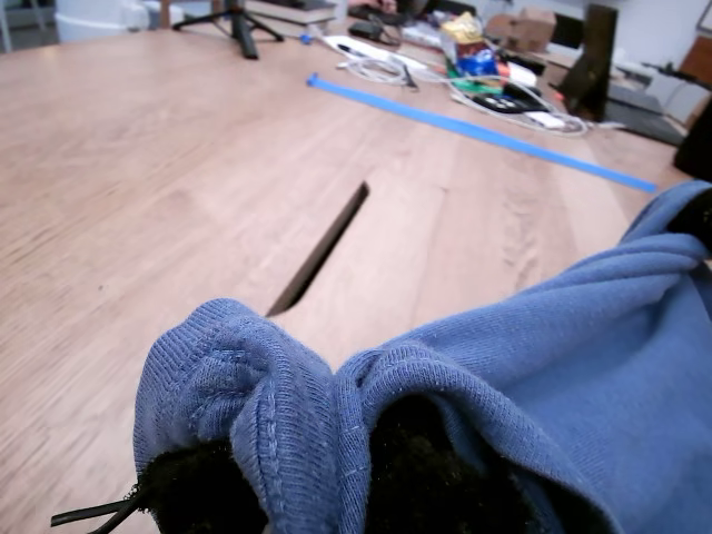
> Which is the far one, pixel x=539, y=149 or pixel x=55, y=436?
a: pixel x=55, y=436
b: pixel x=539, y=149
b
> How much more distant than pixel x=602, y=65 is pixel x=308, y=31?
a: 6.8 cm
b: 12.4 cm
b
> What's the camera's distance to pixel x=176, y=86?
a: 24.9 cm
b: 49.2 cm
c: 69.1 cm
d: 35.0 cm
b
> distance camera pixel x=203, y=284
a: 34.0 cm
b: 23.7 cm
c: 16.5 cm
b
> Looking at this photo, what's the depth of pixel x=32, y=307?
a: 19.9 cm
b: 37.1 cm
a
> Work out how far pixel x=602, y=65 is from pixel x=55, y=436.
a: 192.9 cm
b: 95.6 cm
b
> Q: distance between pixel x=308, y=31 and pixel x=203, y=284?
a: 82.8 cm
b: 120.8 cm
c: 56.7 cm
d: 38.9 cm
a
